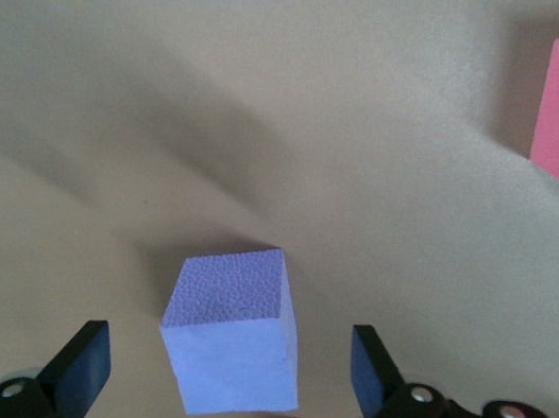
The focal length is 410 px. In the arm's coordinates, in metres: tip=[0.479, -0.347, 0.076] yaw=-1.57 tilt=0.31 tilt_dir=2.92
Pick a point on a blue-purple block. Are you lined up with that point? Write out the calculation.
Blue-purple block: at (229, 327)
Spot straight below the gripper: (249, 239)
Error right in the image ≈ -0.006 m
Error up in the image ≈ -0.015 m
Image right, in the arm's axes = (cos(yaw), sin(yaw)) = (cos(-1.57), sin(-1.57)) = (0.001, -1.000)
Image up, in the arm's axes = (-sin(yaw), cos(yaw)) = (1.000, 0.001)
Move = error right · image right + error up · image up = -0.006 · (0.001, -1.000) + (-0.015) · (1.000, 0.001) = (-0.015, 0.006) m
Target = tip + move = (0.479, -0.347) + (-0.015, 0.006) = (0.464, -0.341) m
Length of the move = √((-0.015)² + 0.006²) = 0.016 m
Lined up (within 0.02 m)? 0.016 < 0.02, so yes
